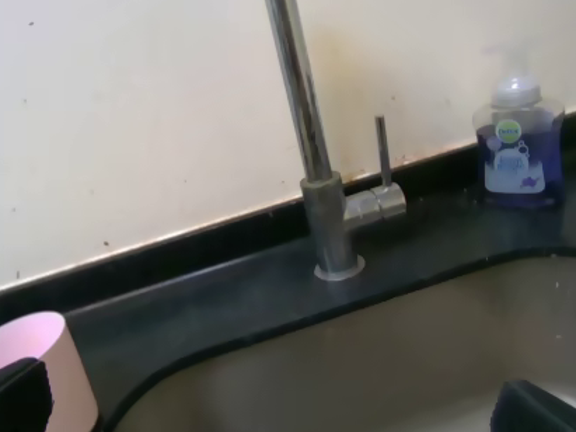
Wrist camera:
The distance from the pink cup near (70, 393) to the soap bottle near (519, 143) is 0.445 meters.
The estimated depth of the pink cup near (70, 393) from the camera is 0.301 meters.
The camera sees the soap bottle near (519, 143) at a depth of 0.455 meters.
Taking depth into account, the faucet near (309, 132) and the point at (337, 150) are 0.122 meters apart.
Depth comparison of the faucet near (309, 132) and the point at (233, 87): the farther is the point at (233, 87).
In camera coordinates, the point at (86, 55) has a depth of 0.425 meters.
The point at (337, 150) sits 0.501 meters from the camera.
